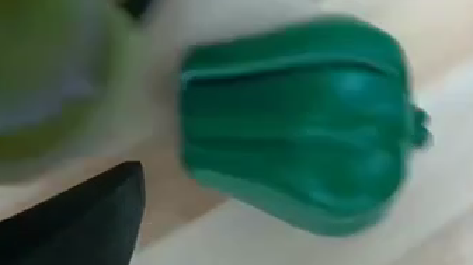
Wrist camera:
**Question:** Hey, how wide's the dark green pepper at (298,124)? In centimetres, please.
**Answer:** 5.5 cm

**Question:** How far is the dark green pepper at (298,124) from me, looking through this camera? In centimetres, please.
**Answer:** 9.4 cm

